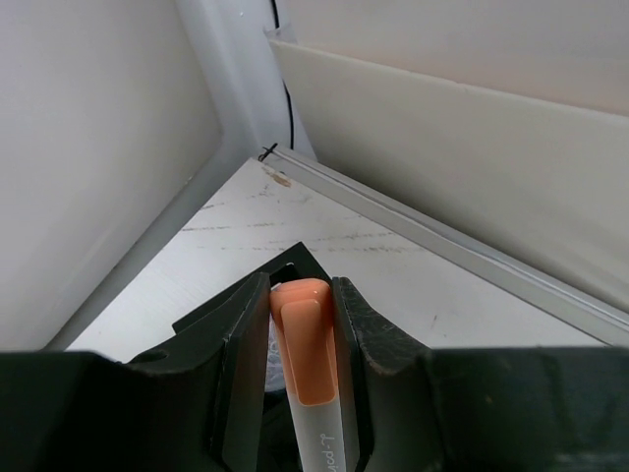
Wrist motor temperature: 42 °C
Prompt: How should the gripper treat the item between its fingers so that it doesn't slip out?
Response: Keep a firm, steady grip.

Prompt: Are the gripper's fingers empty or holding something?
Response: The gripper's fingers are closed around an object.

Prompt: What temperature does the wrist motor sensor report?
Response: 42 °C

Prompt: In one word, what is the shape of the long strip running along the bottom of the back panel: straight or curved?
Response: Straight

Prompt: Identify whichever of the spot at pixel <235, 161> and the metal rail @ <462, 251> lies farther from the camera.
Response: the spot at pixel <235, 161>

